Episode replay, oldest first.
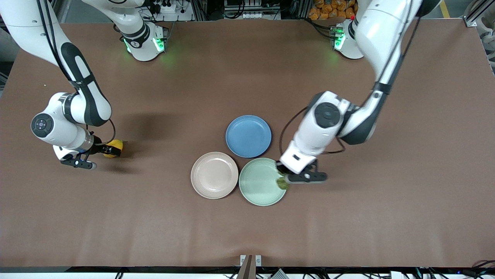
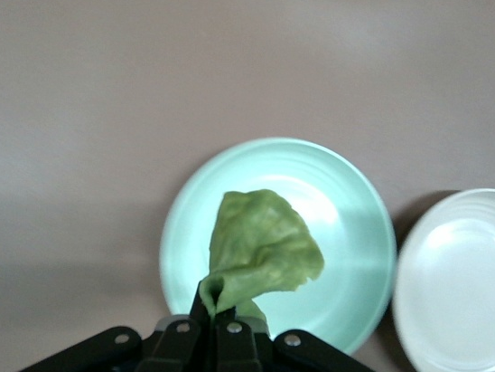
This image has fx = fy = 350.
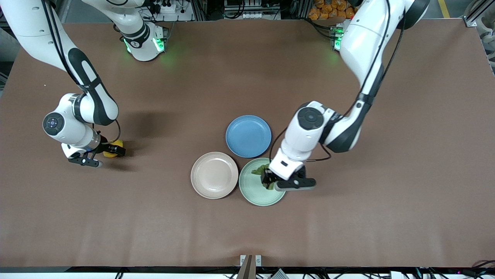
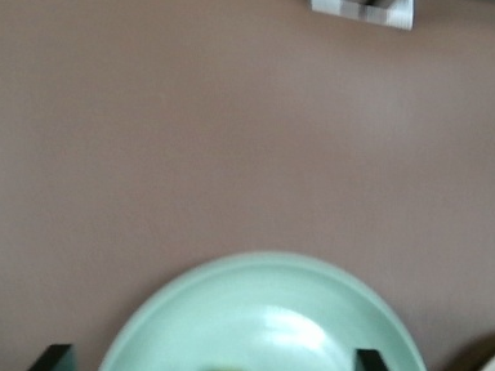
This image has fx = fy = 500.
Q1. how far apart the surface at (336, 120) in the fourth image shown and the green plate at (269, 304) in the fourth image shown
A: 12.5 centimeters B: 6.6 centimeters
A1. A

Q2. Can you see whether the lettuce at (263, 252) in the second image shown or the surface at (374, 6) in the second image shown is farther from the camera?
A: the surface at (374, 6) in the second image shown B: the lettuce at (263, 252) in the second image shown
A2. A

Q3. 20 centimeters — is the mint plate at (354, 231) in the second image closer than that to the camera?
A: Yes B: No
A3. B

